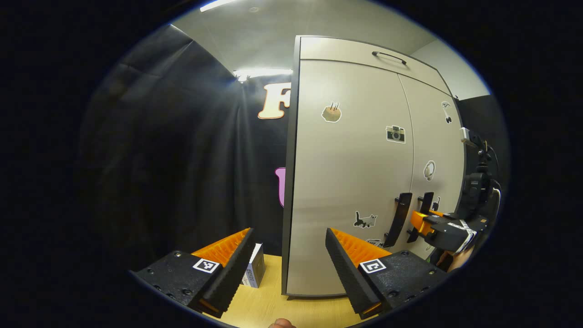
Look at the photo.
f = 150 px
What's nearer the camera in this picture, the spot at <274, 208> or the spot at <193, 237>?
=> The spot at <193, 237> is the nearer one.
Where along the depth axis is the spot at <298, 189>, counting from the camera?
=> Roughly 10.7 in from the viewpoint.
Report the depth difference of the spot at <208, 79> with respect to the spot at <305, 248>.
=> By about 10.4 in.
At what distance from the camera does the spot at <221, 145> appear?
=> It's roughly 30.7 in from the lens.
Along the viewing direction, how far away is the spot at <212, 212>?
=> Estimated at 27.2 in.
How much distance lies between the spot at <274, 208> and the spot at <193, 237>, point to point?
=> I'd say 21.0 in.
need distance the spot at <298, 189> to the spot at <208, 79>
=> 29.9 in
